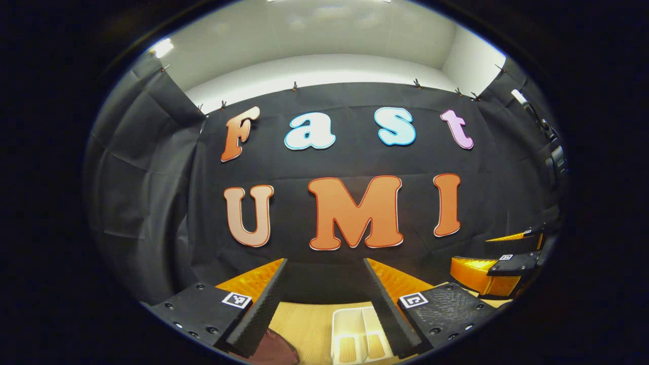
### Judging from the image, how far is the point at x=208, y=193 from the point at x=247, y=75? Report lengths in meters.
About 0.978 meters.

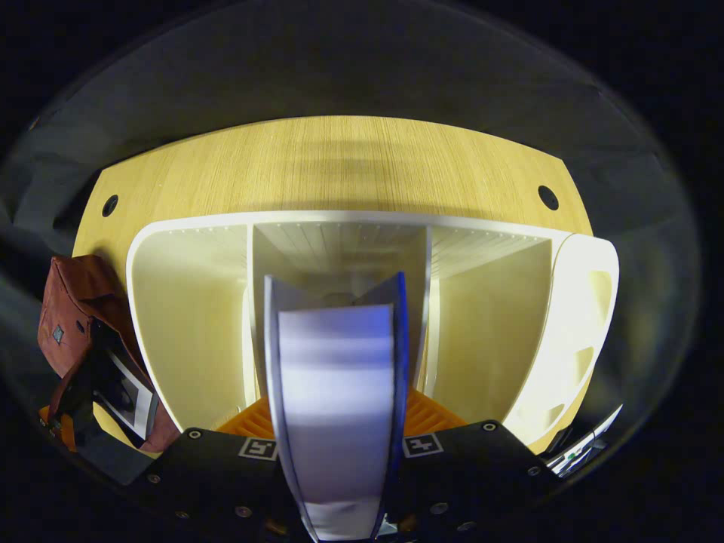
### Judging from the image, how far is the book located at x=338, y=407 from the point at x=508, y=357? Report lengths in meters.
About 0.141 meters.

